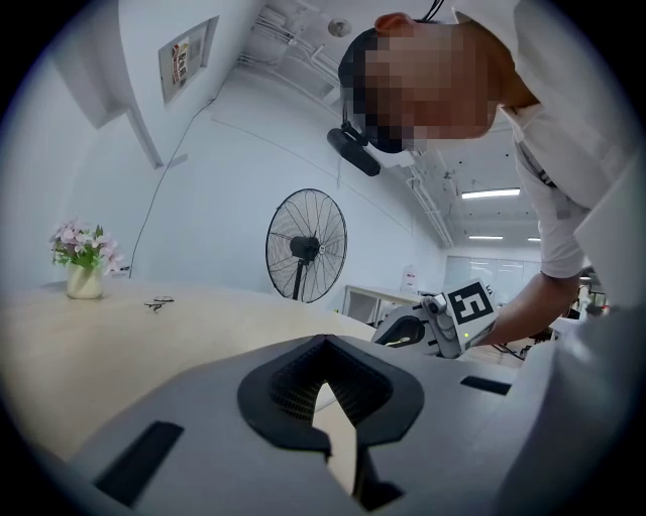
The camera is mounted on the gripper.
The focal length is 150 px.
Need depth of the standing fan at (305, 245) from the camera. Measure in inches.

41.1 inches

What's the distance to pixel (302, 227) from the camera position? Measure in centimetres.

102.4 centimetres

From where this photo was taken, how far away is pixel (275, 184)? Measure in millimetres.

1511 millimetres

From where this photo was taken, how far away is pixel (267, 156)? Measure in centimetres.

142.3 centimetres

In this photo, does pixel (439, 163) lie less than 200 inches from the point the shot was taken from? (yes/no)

yes

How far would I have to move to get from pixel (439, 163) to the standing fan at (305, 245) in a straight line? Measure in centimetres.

377.1 centimetres

